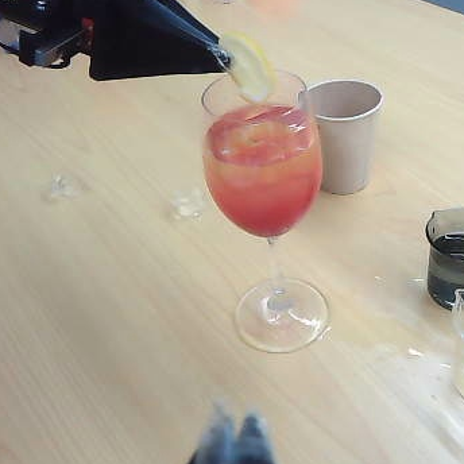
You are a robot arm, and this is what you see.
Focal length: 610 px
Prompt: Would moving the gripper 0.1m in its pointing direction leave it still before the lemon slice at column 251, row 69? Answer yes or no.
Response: Yes

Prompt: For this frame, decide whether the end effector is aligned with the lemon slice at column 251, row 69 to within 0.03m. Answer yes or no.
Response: No

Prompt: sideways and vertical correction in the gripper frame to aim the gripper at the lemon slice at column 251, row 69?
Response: Left by 0.025m, then down by 0.055m

